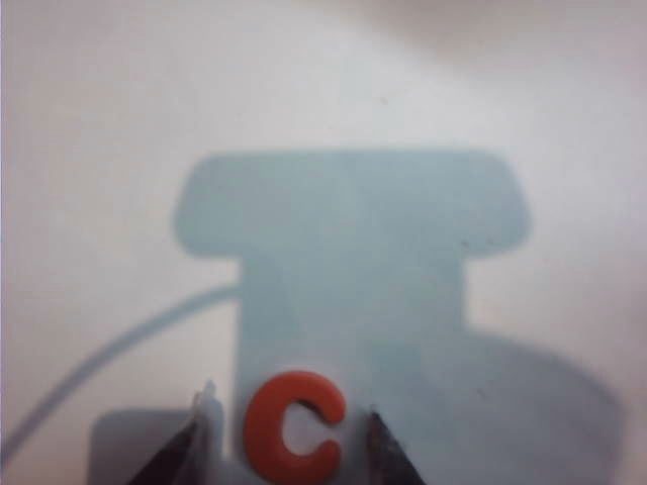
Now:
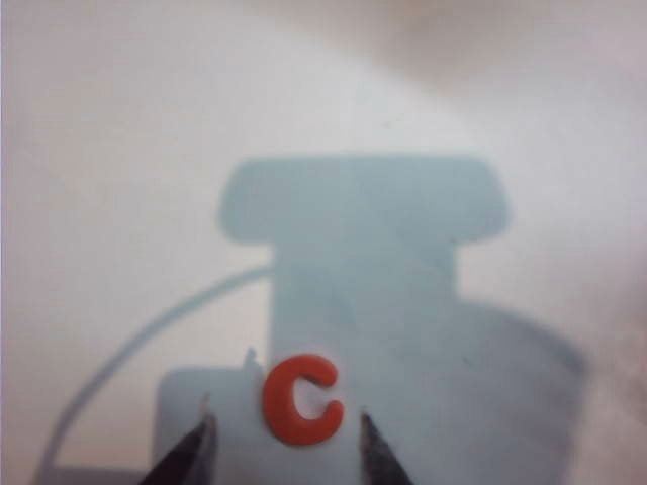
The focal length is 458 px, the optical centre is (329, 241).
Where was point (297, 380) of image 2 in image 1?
[290, 406]
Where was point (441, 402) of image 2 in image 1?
[470, 437]
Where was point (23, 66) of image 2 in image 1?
out of view
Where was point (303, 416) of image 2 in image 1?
[294, 453]
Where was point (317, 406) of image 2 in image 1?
[311, 441]
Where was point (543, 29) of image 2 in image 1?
out of view
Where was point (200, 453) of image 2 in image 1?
on the gripper
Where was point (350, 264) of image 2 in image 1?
[356, 259]
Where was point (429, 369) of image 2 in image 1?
[455, 394]
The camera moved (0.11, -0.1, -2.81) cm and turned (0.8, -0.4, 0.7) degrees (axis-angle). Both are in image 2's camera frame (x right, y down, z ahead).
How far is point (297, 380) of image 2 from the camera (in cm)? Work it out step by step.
Match in image 1: (290, 406)
Lens distortion: small
With the camera's turn undone = (290, 406) rotated by (-0.8, 0.4, -0.7) degrees = (295, 414)
Shift in y = 414 - 380 = 34 px
Pixels from centre = 414 - 241 = 173 px
Depth = (focal length * move down - pixels from centre * move ahead) / shift = (458 * (-0.1) - 173 * (-2.81)) / 34 = (-45.8 - (-486.13)) / 34 = 440.33 / 34 = 13.0 cm
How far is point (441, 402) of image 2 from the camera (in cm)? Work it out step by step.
Match in image 1: (470, 437)
Lens distortion: small
With the camera's turn undone = (470, 437) rotated by (-0.8, 0.4, -0.7) degrees = (477, 443)
Shift in y = 443 - 402 = 41 px
Pixels from centre = 443 - 241 = 202 px
Depth = (focal length * move down - pixels from centre * move ahead) / shift = (458 * (-0.1) - 202 * (-2.81)) / 41 = (-45.8 - (-567.62)) / 41 = 521.82 / 41 = 12.7 cm
